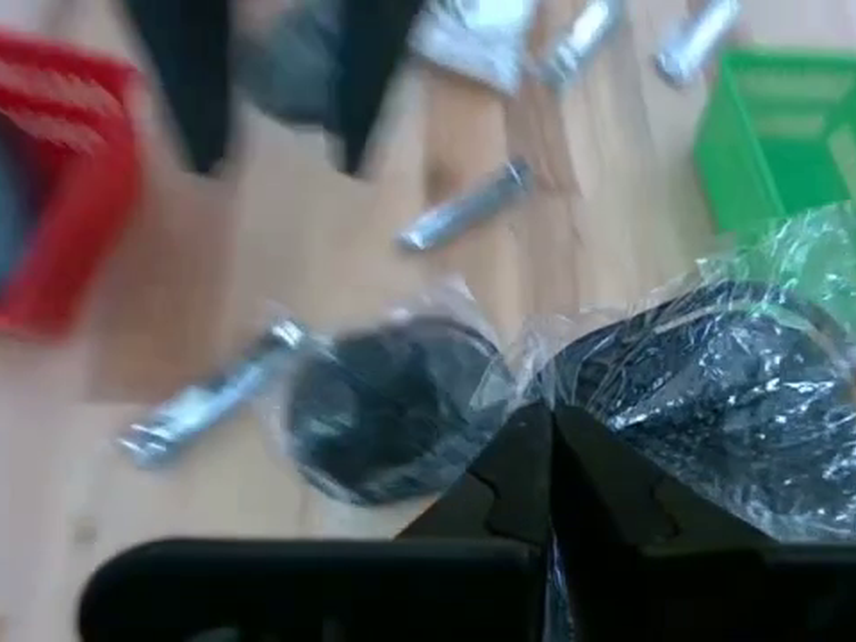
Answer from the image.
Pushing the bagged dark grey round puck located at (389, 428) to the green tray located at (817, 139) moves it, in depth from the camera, farther
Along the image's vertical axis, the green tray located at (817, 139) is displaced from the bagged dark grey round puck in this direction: up.
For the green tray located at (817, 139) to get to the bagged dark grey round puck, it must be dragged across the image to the left.
